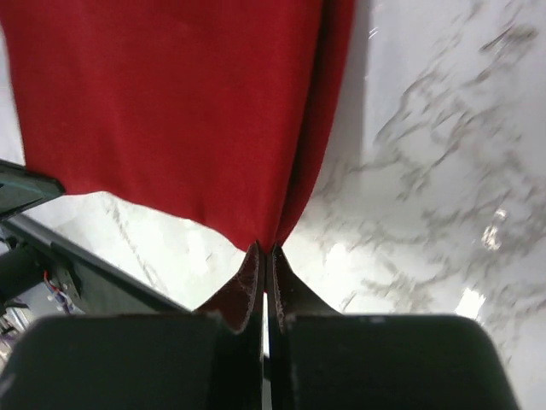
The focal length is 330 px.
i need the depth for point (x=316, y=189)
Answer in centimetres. It's about 16.5 centimetres away.
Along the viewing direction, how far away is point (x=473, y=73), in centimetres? I'd say 10.9 centimetres.
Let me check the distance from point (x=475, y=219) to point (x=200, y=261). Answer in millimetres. Somewhere around 188 millimetres.
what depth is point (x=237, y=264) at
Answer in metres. 0.231 metres or so.
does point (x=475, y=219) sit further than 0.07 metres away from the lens Yes
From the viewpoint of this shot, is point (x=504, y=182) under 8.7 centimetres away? No
